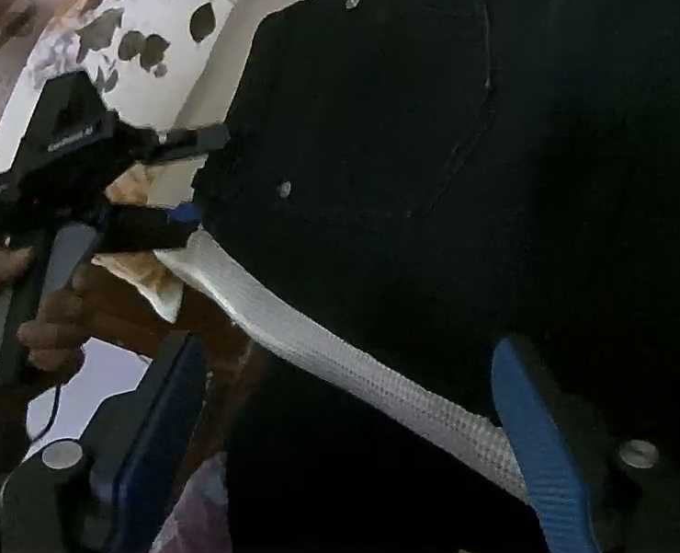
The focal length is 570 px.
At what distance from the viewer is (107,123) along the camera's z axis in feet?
0.961

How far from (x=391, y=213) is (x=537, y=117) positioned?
0.074 metres

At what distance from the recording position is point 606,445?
0.266ft

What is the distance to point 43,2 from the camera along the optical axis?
88.7 centimetres

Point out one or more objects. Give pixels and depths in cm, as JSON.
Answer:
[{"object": "back pocket", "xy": [404, 86], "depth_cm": 24.0}, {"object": "pants", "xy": [671, 142], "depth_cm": 13.7}, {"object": "floral pillow", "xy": [147, 4], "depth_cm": 69.3}]

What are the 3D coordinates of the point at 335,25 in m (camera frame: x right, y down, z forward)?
(-0.003, -0.140, 0.295)

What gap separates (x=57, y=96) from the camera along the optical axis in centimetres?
30.9

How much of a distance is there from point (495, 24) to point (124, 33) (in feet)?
2.148

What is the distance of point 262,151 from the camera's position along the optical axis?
0.325m

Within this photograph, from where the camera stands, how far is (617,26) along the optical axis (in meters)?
0.155

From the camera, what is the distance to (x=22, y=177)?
292 mm

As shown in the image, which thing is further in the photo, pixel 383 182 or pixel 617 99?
pixel 383 182

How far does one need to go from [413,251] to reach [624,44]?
107 millimetres

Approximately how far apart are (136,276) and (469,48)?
1.974 feet

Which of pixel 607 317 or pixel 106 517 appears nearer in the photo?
pixel 106 517

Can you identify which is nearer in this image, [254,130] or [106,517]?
[106,517]

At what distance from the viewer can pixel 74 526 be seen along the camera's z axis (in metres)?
0.068

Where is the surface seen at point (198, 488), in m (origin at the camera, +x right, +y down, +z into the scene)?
(-0.084, 0.130, 0.321)
